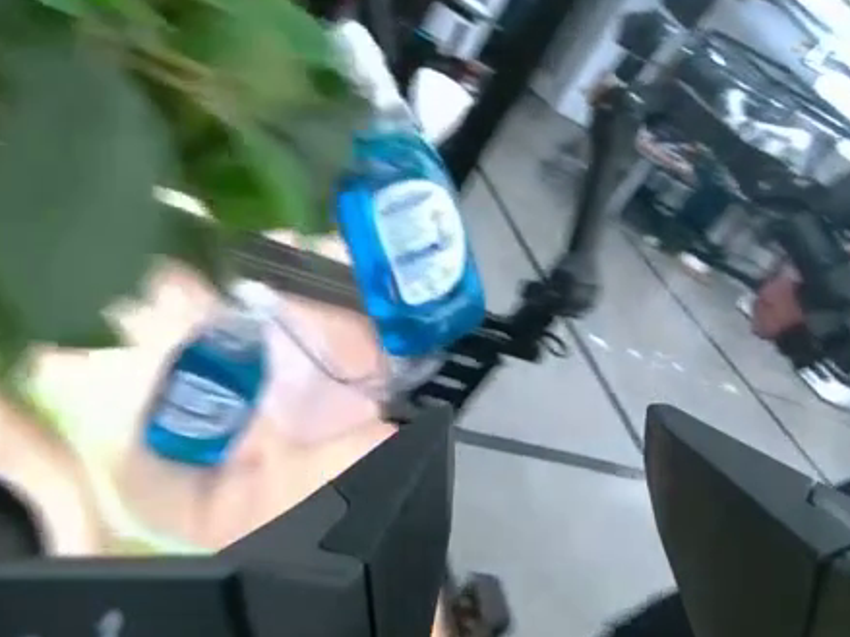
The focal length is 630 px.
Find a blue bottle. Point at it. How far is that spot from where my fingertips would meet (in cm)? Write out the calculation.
Where the fingertips would meet: at (555, 439), depth ~ 11.0 cm
Blue bottle: at (217, 370), depth ~ 45.9 cm
Ahead = object depth - fingertip depth = 45.9 - 11.0 = 34.9 cm
Right of the fingertips ~ -21.5 cm
Down from the fingertips ~ 1.1 cm
Total distance = sqrt(ahead**2 + right**2 + down**2) = sqrt(34.9**2 + (-21.5)**2 + 1.1**2) = 41.0 cm
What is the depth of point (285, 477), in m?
0.544
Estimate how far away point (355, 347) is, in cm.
74.5
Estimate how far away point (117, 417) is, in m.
0.496
